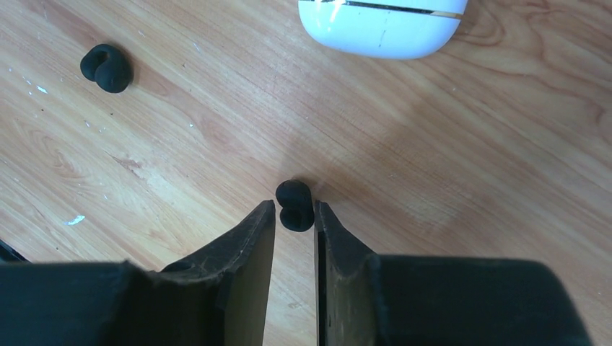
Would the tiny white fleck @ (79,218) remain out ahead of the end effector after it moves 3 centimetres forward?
yes

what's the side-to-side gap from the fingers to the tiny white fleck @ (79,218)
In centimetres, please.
left by 17.2 centimetres

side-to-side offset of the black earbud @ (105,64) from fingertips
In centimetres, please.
left by 9.4 centimetres

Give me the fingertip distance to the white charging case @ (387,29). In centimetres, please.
8.9 centimetres

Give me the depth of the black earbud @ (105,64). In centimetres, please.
15.5 centimetres

